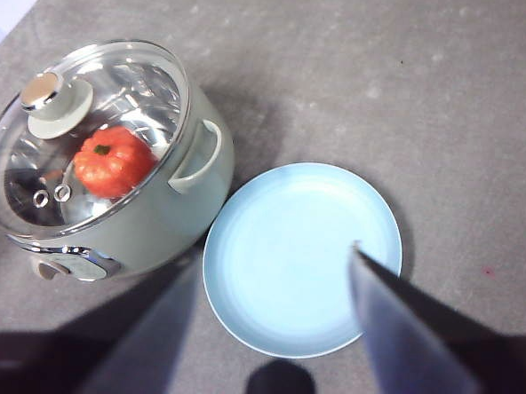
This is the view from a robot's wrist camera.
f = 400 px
[request] What vertical offset, in the gripper frame, lies between the lid at 130,85 and the gripper's approach axis? Answer in millimetres. Format: JSON Count down as positive.
[reply] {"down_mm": -5}
[request] In the direction the gripper is pointing, how far off is the blue plate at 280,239? Answer in millimetres. Format: JSON
[reply] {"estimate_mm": 261}
[request] What is the depth gap between the gripper fingertips and the lid at 130,85, along the approach direction only? Answer in millimetres. Format: JSON
[reply] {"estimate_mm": 366}
[request] need to line the fingers up with the lid at 130,85, which way, left or right? Format: JSON
[reply] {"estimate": "left"}
